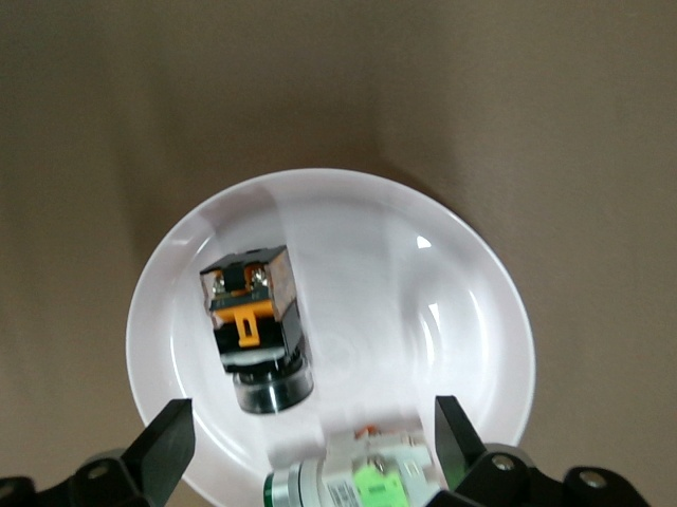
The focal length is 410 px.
Compared with the fingertips, the white plate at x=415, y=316 sits off to the side by 0.045 m to the right.
To aim directly at the white plate, the end effector must shift, in its own camera frame, up.
In camera coordinates, the white plate has a depth of 0.189 m.
